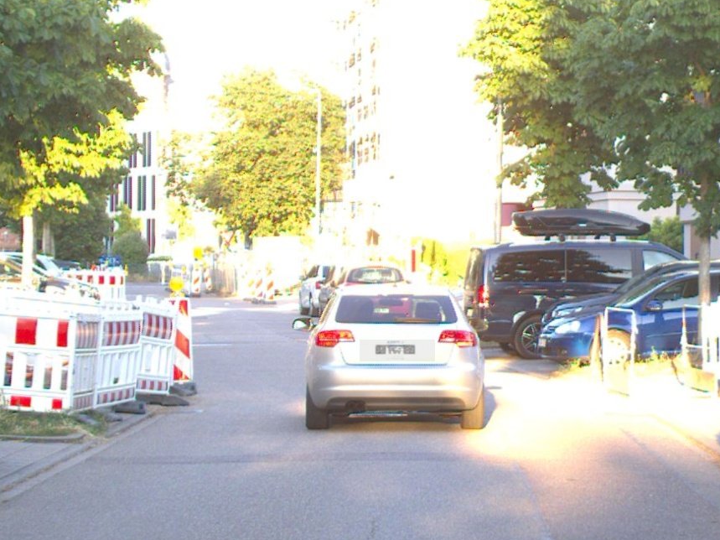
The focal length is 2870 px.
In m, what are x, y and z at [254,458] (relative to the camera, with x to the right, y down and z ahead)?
(-0.86, 1.53, 23.52)

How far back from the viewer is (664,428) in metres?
28.5

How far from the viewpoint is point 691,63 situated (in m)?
40.9

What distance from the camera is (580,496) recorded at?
64.0 feet

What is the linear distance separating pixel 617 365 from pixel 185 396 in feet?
30.3

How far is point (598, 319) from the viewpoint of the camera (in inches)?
1654

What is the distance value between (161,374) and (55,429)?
5.60m

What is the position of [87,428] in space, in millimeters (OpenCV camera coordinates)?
(-2448, 1423, 25945)

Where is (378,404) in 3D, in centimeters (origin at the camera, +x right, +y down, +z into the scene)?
(18, 126, 2714)

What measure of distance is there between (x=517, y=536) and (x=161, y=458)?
777cm

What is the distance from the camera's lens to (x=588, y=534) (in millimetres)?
16833

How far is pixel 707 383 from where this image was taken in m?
36.6

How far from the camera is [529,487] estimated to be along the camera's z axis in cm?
2019

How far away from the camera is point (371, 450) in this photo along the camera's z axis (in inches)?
960

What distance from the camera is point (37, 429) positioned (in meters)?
26.0
